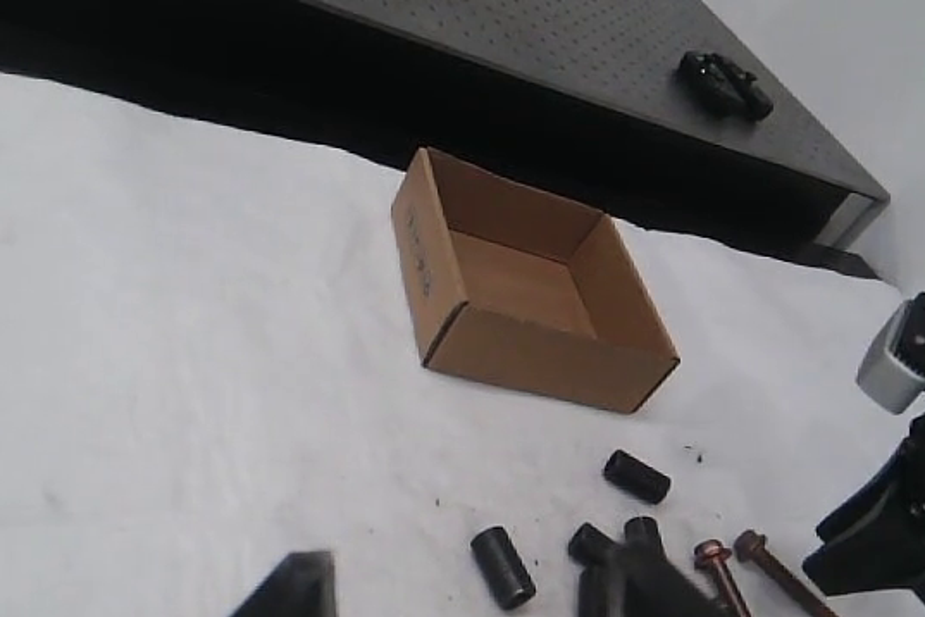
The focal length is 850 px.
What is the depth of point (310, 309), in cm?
46.7
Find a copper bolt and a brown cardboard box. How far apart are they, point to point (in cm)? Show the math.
Copper bolt: pixel (750, 547), depth ≈ 47.4 cm
Brown cardboard box: pixel (527, 300), depth ≈ 56.4 cm
Gap across the image ≈ 18.6 cm
Depth gap = 56.4 - 47.4 = 9.0 cm
Total distance = sqrt(gap across the image^2 + depth gap^2) = sqrt(18.6^2 + 9.0^2) = 20.7 cm
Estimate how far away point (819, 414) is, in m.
0.644
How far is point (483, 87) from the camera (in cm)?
71.5
